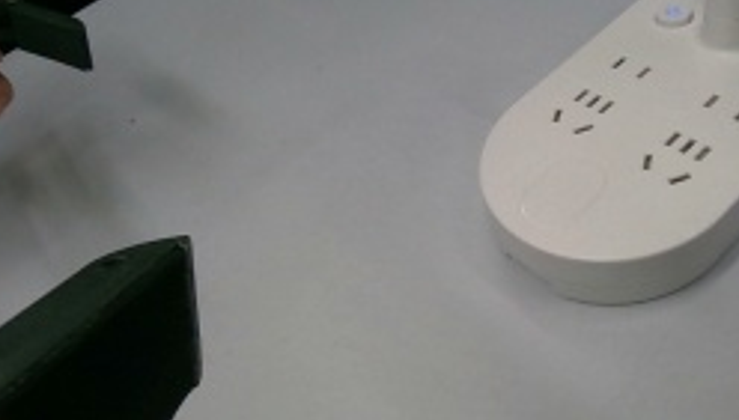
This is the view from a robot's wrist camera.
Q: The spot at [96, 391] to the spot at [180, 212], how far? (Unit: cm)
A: Around 28.4 cm.
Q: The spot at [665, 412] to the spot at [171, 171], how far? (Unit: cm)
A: Around 28.3 cm.
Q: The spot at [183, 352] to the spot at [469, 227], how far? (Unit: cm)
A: Around 19.9 cm.
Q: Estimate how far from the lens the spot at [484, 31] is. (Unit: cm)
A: Around 35.5 cm.
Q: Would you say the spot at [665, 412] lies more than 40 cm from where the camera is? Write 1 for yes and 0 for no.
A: 0
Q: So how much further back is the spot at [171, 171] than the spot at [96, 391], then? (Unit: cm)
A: Something like 30.1 cm.
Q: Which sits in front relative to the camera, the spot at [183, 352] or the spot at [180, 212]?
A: The spot at [183, 352] is in front.
